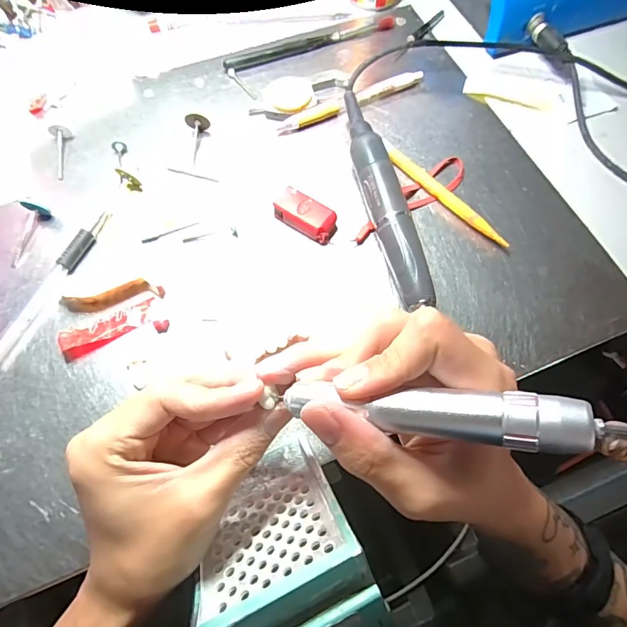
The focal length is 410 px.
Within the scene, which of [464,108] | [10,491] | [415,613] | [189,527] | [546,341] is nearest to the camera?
[189,527]

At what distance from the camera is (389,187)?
292mm

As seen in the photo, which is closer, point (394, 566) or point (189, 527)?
point (189, 527)

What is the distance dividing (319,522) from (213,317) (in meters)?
0.143

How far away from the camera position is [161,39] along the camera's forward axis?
397 mm

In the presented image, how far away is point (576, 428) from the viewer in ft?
0.420

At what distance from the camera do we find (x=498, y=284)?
0.288 m

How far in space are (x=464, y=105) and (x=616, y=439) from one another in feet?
1.042

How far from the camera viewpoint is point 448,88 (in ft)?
1.197

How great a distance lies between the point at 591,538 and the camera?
247 mm

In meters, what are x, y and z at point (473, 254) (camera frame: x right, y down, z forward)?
(0.115, -0.043, 0.297)

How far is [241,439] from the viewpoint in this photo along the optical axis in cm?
18.4

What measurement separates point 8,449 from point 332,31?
435 millimetres

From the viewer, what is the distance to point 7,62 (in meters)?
0.362

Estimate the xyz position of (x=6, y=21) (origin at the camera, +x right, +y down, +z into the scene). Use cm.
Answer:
(-27.7, -26.4, 37.6)

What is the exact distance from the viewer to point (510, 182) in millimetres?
325

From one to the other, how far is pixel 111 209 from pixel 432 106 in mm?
276

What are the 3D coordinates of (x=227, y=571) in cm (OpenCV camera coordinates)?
(-3.9, 11.8, 19.0)

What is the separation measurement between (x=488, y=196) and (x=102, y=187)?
29.9 cm

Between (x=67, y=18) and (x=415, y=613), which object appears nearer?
(x=415, y=613)

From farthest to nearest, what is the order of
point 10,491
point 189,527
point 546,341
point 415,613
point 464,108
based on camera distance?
point 464,108 → point 415,613 → point 546,341 → point 10,491 → point 189,527

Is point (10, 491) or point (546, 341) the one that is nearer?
point (10, 491)

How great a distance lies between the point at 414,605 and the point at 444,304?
22.9 centimetres
